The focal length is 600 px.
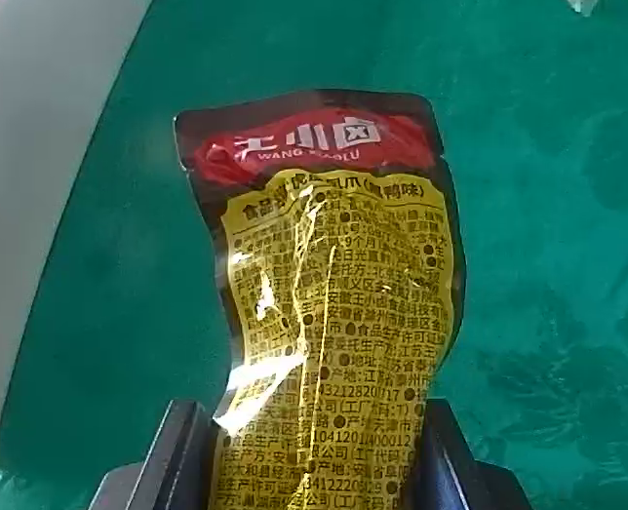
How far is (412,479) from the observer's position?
0.10 meters

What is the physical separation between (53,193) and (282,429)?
0.27 metres

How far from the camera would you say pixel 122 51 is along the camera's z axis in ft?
1.19

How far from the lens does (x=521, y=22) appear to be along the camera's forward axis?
0.689 ft

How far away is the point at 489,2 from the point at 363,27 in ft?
0.19

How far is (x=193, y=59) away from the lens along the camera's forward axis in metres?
0.32

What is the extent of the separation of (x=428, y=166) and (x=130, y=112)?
0.828 ft

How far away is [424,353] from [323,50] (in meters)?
0.19

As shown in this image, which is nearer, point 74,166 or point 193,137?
point 193,137

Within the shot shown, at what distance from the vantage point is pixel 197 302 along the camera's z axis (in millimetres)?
242

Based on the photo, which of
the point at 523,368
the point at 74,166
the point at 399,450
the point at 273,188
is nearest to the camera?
the point at 399,450

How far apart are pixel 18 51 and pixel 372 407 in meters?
0.30

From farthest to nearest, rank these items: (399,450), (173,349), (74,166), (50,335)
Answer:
1. (74,166)
2. (50,335)
3. (173,349)
4. (399,450)

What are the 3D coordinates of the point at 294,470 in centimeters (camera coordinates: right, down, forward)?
(-0.3, 3.7, 9.9)

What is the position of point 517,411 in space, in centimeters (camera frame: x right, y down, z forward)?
(5.8, 4.4, 15.9)

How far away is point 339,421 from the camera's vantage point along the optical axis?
0.10 meters

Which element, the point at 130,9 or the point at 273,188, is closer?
the point at 273,188

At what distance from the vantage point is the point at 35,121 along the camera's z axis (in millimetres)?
309

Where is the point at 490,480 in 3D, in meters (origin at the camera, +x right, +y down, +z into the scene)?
(0.031, 0.039, 0.096)

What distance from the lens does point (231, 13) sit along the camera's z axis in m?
0.32

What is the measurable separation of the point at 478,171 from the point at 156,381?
15.1 cm

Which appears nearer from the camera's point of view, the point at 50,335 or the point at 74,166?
the point at 50,335

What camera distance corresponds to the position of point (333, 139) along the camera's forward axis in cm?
12.9
